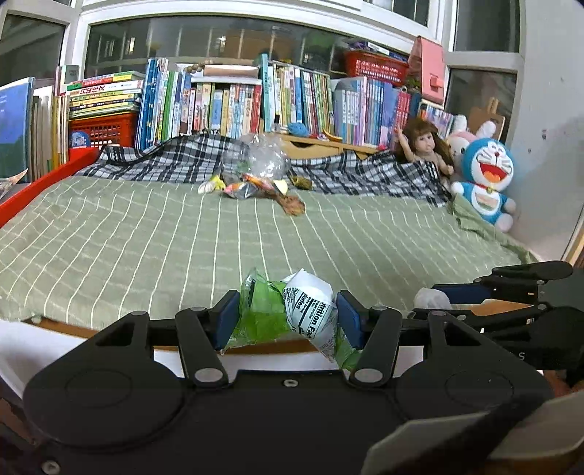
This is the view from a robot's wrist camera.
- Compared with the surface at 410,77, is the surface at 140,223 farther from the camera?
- Nope
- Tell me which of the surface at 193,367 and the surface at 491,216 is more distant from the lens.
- The surface at 491,216
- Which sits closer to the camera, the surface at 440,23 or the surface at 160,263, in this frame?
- The surface at 160,263
